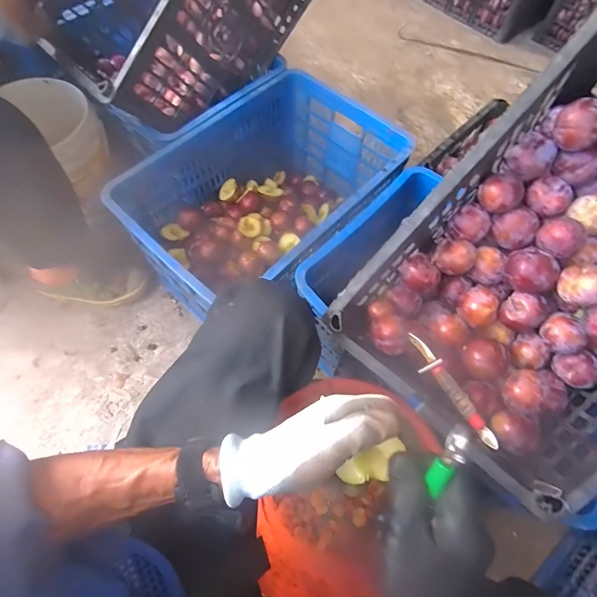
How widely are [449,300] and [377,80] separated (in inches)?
45.29

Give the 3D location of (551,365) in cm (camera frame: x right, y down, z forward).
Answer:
(38.2, 10.2, 53.8)

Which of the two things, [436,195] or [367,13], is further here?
[367,13]

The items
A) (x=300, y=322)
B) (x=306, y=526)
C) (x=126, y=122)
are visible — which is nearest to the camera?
(x=300, y=322)

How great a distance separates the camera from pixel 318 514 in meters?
0.703

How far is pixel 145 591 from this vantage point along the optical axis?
320 millimetres

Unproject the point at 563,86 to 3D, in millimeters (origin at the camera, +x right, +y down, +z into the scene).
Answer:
(346, -277, 465)

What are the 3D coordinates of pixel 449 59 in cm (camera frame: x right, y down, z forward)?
(62.3, -98.4, 146.6)

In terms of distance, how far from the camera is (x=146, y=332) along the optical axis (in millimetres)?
877

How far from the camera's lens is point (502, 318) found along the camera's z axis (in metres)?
0.536

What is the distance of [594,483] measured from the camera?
38.2 centimetres

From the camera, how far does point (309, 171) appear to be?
3.534 ft

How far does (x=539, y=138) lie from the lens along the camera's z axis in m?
0.500

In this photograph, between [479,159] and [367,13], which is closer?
[479,159]

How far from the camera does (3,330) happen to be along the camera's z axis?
2.897 ft

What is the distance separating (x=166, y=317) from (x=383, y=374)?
60.5 centimetres

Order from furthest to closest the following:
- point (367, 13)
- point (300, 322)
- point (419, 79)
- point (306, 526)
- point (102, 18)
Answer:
point (367, 13)
point (419, 79)
point (102, 18)
point (306, 526)
point (300, 322)

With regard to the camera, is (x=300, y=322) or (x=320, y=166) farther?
(x=320, y=166)

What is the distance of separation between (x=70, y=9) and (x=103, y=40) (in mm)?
96

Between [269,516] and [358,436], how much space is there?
0.486 metres

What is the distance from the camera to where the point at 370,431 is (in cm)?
27.6

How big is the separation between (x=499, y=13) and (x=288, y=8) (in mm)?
1242

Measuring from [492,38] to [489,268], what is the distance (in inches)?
63.53
